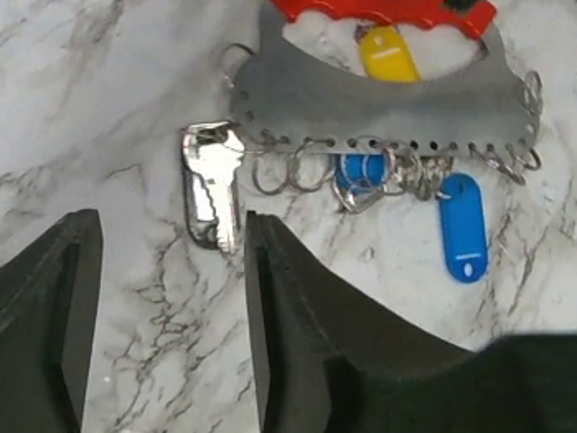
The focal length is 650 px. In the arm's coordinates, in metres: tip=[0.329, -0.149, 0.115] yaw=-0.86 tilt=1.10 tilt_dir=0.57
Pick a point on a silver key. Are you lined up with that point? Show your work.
Silver key: pixel (213, 148)
Where the gripper would land if it went straight down: (109, 249)
Offset right in the picture ≈ 0.041 m
Offset up in the picture ≈ 0.041 m
Picture right, in the arm's axes = (cos(yaw), sin(yaw)) = (cos(-0.86), sin(-0.86)) = (0.652, -0.758)
Picture up, in the arm's axes = (-sin(yaw), cos(yaw)) = (0.758, 0.652)
Move = offset right × picture right + offset up × picture up = 0.041 × (0.652, -0.758) + 0.041 × (0.758, 0.652) = (0.058, -0.004) m
Goal = tip + move = (0.329, -0.149) + (0.058, -0.004) = (0.387, -0.153) m
Length of the move = √(0.058² + (-0.004)²) = 0.058 m
Lined up (within 0.02 m)? 0.058 ≥ 0.02, so no
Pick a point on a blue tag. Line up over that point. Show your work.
Blue tag: pixel (462, 196)
Where the gripper would land if it went straight down: (109, 249)
Offset right in the picture ≈ 0.157 m
Offset up in the picture ≈ 0.026 m
Picture right, in the arm's axes = (cos(yaw), sin(yaw)) = (cos(-0.86), sin(-0.86)) = (0.652, -0.758)
Picture up, in the arm's axes = (-sin(yaw), cos(yaw)) = (0.758, 0.652)
Move = offset right × picture right + offset up × picture up = 0.157 × (0.652, -0.758) + 0.026 × (0.758, 0.652) = (0.122, -0.102) m
Goal = tip + move = (0.329, -0.149) + (0.122, -0.102) = (0.451, -0.251) m
Length of the move = √(0.122² + (-0.102)²) = 0.159 m
Lined up to begin with (within 0.02 m)? 0.159 ≥ 0.02, so no
